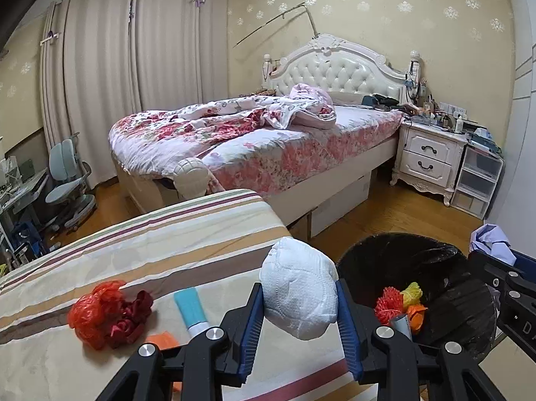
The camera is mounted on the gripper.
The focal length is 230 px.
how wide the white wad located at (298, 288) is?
Roughly 4.3 cm.

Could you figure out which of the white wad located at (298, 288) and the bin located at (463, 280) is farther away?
The bin lies farther out.

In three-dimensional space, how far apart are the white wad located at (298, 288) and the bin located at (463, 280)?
Around 36.6 cm.

